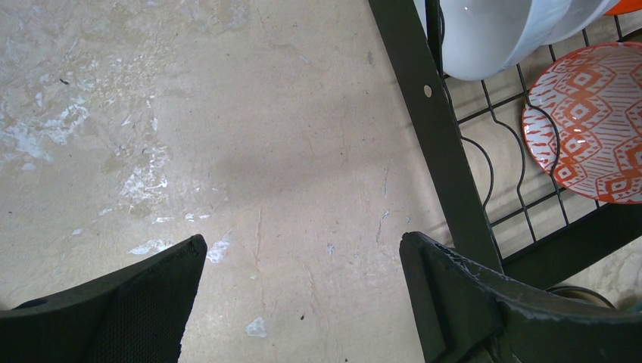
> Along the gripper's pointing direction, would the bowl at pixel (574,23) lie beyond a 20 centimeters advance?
No
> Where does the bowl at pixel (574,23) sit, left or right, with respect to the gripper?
Right
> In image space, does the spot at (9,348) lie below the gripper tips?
Yes
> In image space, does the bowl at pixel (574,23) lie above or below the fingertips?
Above
